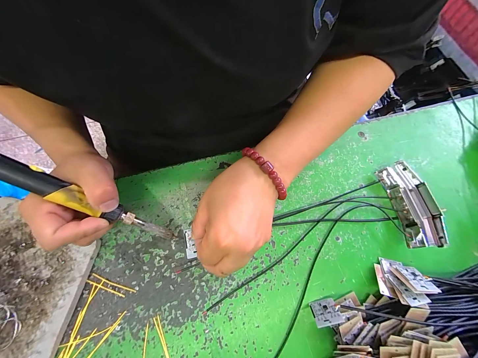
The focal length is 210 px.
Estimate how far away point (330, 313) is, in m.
0.200
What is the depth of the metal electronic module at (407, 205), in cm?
24.1
